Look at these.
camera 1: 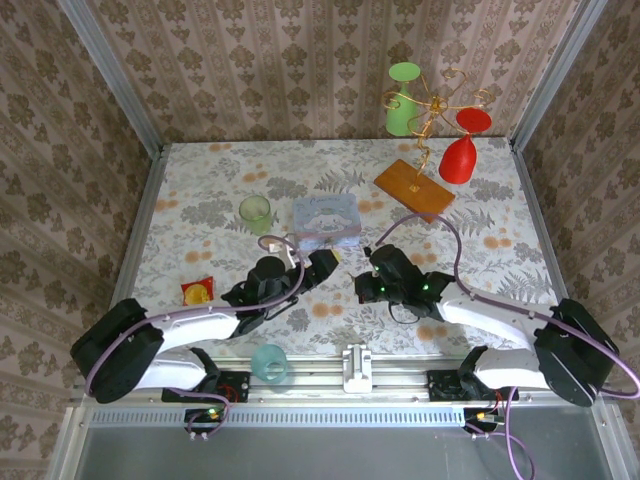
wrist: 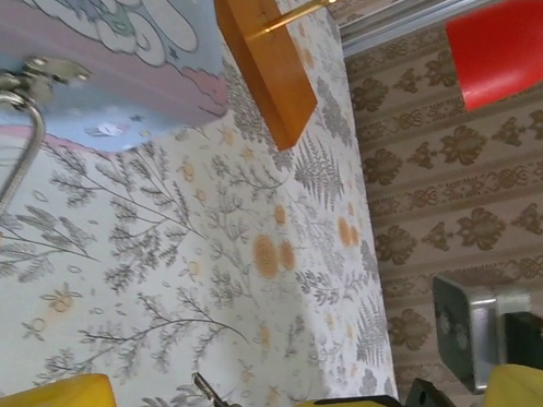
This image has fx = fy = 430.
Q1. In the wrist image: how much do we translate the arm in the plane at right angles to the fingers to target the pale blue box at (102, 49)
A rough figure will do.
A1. left: 0.07 m and up: 0.07 m

